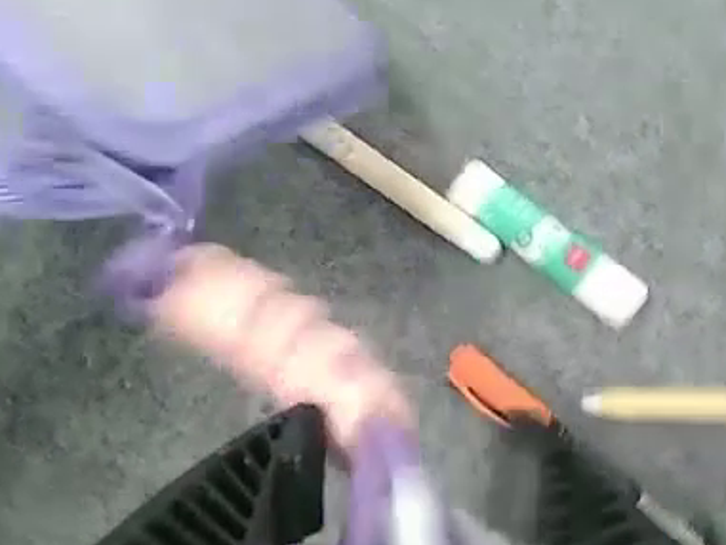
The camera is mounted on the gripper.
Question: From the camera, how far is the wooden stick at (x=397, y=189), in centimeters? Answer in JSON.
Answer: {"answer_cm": 32.9}

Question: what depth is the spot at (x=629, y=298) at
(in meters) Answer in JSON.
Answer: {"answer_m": 0.320}

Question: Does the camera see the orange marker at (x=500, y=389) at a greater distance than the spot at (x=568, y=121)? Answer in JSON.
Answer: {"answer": false}

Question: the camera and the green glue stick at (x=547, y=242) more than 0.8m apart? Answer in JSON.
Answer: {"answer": false}

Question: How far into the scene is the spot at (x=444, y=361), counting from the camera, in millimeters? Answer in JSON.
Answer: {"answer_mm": 310}

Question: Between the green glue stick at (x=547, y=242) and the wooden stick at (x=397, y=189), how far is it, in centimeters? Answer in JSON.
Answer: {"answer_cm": 6.1}

